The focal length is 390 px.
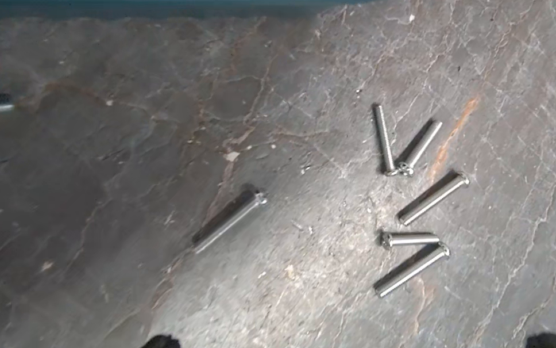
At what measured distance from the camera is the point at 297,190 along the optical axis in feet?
0.57

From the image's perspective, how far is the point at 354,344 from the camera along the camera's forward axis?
0.18 metres

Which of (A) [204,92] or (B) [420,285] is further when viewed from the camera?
(B) [420,285]

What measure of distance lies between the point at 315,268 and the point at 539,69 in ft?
0.57

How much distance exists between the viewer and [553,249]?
0.22m

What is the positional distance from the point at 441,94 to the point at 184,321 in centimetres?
15.4

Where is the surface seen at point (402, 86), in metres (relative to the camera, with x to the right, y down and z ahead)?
(0.063, -0.041, 0.182)

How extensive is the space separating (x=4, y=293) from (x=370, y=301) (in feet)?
0.46

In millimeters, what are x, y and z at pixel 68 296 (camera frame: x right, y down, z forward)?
(-71, 39, 154)

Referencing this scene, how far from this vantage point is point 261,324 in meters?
0.17

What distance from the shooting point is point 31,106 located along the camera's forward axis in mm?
147

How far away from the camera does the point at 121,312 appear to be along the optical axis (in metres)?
0.16

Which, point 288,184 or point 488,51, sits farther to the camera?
point 488,51

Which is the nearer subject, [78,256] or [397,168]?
[78,256]

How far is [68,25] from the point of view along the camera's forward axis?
147 millimetres

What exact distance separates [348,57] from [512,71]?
10.5 centimetres

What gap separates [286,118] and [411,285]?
0.332ft

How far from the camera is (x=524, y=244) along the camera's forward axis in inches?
8.25

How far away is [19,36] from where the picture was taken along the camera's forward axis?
0.14 meters

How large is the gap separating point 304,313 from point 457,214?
93mm

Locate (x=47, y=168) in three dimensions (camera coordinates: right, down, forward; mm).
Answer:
(-77, -3, 150)
